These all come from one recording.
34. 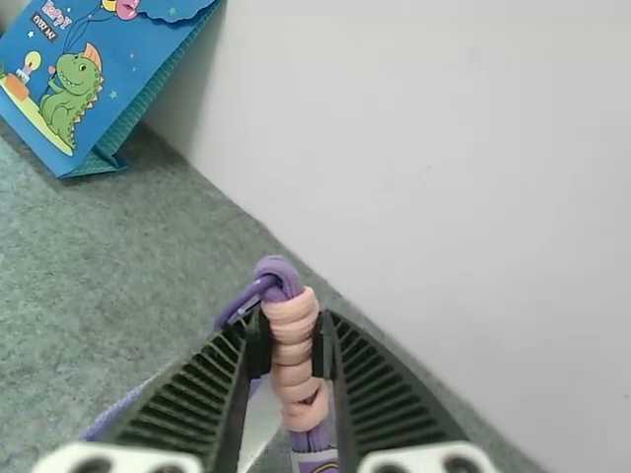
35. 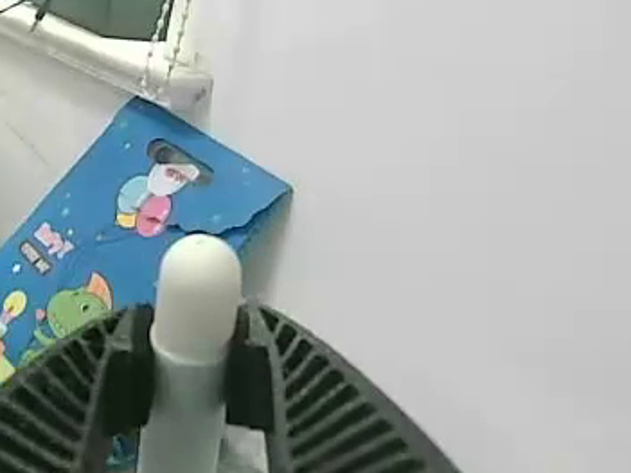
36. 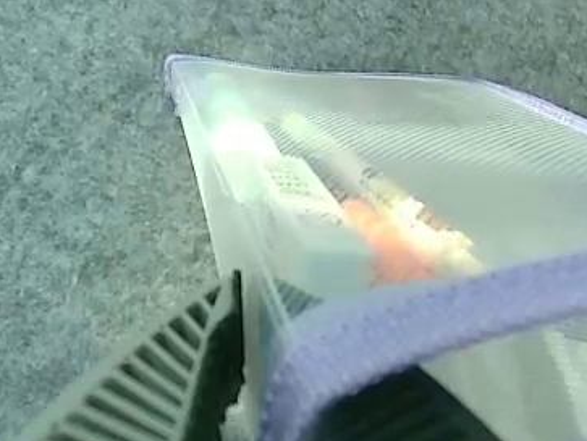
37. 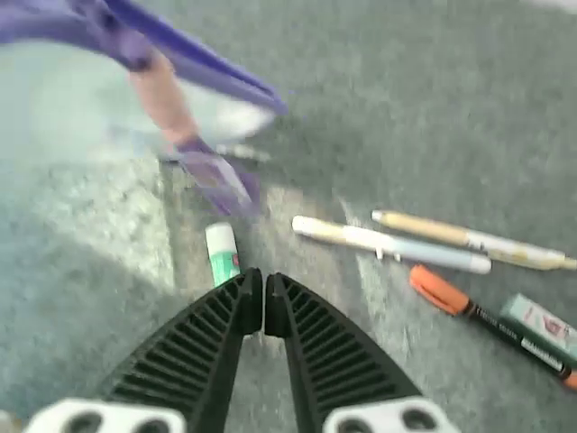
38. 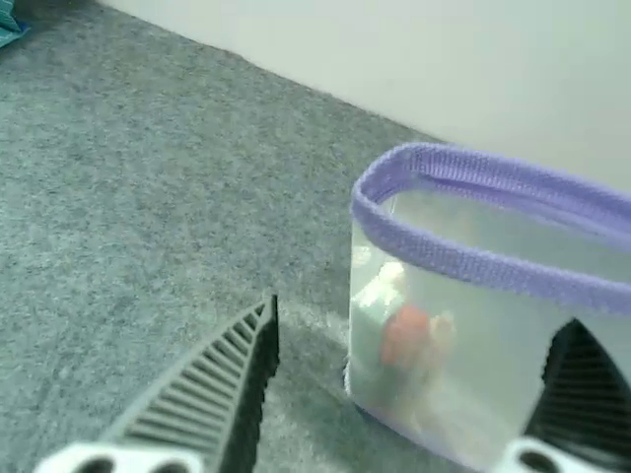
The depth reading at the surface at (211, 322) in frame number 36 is 5 inches.
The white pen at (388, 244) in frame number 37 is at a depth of 12 inches.
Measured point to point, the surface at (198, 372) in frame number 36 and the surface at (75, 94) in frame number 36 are 7 inches apart.
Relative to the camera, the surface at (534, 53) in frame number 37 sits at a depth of 14 inches.
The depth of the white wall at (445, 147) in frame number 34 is 16 inches.
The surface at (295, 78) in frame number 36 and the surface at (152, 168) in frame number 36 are 3 inches apart.
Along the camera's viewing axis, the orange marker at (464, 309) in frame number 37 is 11 inches out.
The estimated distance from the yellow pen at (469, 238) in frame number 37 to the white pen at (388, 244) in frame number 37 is 2 inches.
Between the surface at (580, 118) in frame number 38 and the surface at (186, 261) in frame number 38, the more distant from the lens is the surface at (580, 118) in frame number 38.
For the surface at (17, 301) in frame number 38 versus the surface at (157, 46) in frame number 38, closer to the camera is the surface at (17, 301) in frame number 38.
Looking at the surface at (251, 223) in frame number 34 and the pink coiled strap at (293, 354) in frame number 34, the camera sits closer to the pink coiled strap at (293, 354) in frame number 34.
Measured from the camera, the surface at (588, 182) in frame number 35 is 18 inches away.
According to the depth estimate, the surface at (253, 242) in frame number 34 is 21 inches from the camera.
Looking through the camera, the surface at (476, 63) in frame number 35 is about 20 inches away.
